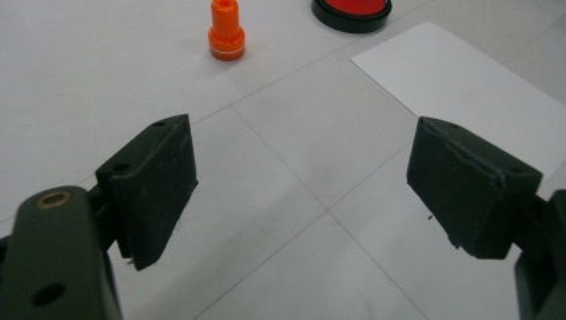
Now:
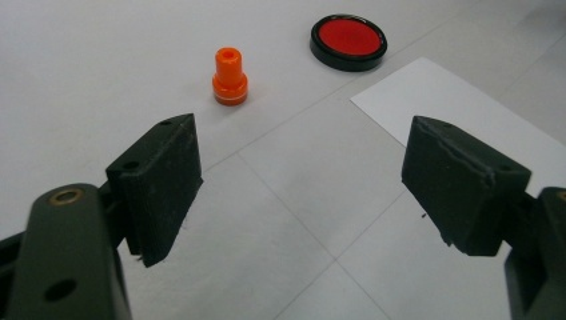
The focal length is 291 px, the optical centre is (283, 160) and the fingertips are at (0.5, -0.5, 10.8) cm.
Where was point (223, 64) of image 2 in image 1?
[219, 12]
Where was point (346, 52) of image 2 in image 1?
[347, 11]
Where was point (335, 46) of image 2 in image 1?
[336, 4]
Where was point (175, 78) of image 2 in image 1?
[171, 31]
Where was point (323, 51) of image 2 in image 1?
[324, 9]
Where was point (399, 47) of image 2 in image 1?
[404, 11]
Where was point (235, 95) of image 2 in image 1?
[231, 49]
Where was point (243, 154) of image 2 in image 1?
[238, 106]
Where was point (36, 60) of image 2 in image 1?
[29, 10]
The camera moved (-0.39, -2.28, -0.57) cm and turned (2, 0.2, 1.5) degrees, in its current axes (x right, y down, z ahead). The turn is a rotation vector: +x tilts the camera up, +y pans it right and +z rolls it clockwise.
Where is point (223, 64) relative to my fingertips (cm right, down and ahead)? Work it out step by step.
Match in image 1: (219, 12)
Lens distortion: small
With the camera's turn undone = (219, 12) rotated by (-2, -0.2, -1.5) degrees = (215, 26)
Shift in y = 26 - 64 = -38 px
Pixels from centre = 26 - 160 = -134 px
Depth = (focal length * move down - pixels from centre * move ahead) / shift = (291 * (-2.28) - (-134) * (-0.57)) / (-38) = (-663.48 - 76.38) / (-38) = -739.86 / (-38) = 19.5 cm
Right of the camera = (x - centre x) * depth / focal length = (223 - 283) * 19.5 / 291 = -4.0 cm
Down from the camera = (y - centre y) * depth / focal length = (64 - 160) * 19.5 / 291 = -6.4 cm
From the fingertips = (right, down, depth) - fingertips = (-4.0, -6.4, 19.5) - (0.5, -0.5, 10.8) = (-4.5, -5.9, 8.7) cm
Would closing now pinch that exact spot? no
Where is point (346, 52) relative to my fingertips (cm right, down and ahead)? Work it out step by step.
Match in image 1: (347, 11)
Lens distortion: small
With the camera's turn undone = (347, 11) rotated by (-2, -0.2, -1.5) degrees = (341, 22)
Shift in y = 22 - 52 = -30 px
Pixels from centre = 22 - 160 = -138 px
Depth = (focal length * move down - pixels from centre * move ahead) / shift = (291 * (-2.28) - (-138) * (-0.57)) / (-30) = (-663.48 - 78.66) / (-30) = -742.14 / (-30) = 24.7 cm
Right of the camera = (x - centre x) * depth / focal length = (346 - 283) * 24.7 / 291 = 5.3 cm
Down from the camera = (y - centre y) * depth / focal length = (52 - 160) * 24.7 / 291 = -9.2 cm
From the fingertips = (right, down, depth) - fingertips = (5.3, -9.2, 24.7) - (0.5, -0.5, 10.8) = (4.8, -8.7, 13.9) cm
Would closing now pinch that exact spot? no
